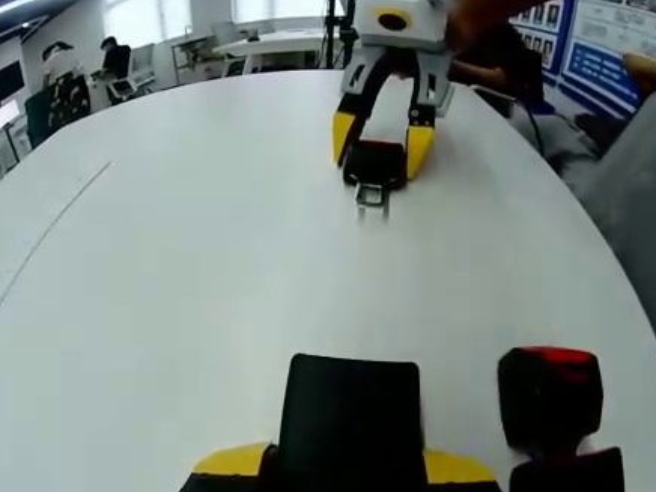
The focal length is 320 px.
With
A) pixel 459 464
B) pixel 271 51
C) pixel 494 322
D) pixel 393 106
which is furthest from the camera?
pixel 271 51

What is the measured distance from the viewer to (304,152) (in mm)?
311

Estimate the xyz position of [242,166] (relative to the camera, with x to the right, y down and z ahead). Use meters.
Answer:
(-0.082, -0.079, 0.296)

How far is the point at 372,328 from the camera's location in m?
0.162

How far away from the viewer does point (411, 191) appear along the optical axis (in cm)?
25.7

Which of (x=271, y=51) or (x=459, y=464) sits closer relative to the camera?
(x=459, y=464)

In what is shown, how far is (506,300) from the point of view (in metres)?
0.174

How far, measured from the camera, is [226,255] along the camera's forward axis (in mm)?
205

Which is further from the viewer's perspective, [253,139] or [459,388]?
[253,139]

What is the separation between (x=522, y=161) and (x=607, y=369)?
0.881ft

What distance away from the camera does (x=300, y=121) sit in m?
0.382

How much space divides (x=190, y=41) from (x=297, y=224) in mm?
4163

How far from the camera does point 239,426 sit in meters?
0.123

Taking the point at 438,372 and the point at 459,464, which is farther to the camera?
the point at 438,372

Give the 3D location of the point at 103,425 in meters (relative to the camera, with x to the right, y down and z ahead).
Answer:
(-0.121, 0.087, 0.116)

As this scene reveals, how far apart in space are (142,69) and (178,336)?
4.055 metres

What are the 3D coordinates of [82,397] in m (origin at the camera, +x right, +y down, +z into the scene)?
(-0.143, 0.079, 0.126)

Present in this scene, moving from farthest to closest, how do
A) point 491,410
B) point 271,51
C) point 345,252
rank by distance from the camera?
point 271,51 > point 345,252 > point 491,410

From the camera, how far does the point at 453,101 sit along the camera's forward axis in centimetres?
48.6

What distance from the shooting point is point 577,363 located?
4.05 inches

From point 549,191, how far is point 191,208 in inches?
13.73

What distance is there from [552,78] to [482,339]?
2.354 metres

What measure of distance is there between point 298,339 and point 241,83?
1.973 ft
